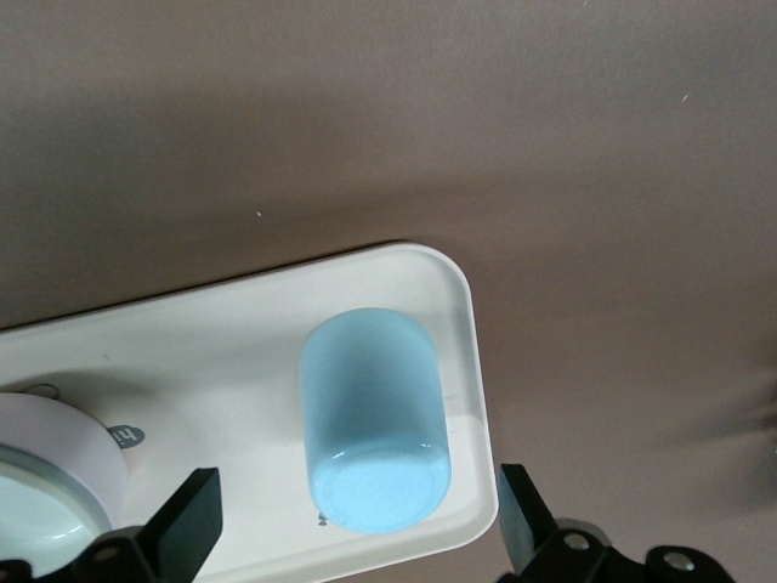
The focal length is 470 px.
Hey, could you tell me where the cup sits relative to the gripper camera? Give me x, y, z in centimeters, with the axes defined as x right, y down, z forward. -0.8, 4.6, 17.8
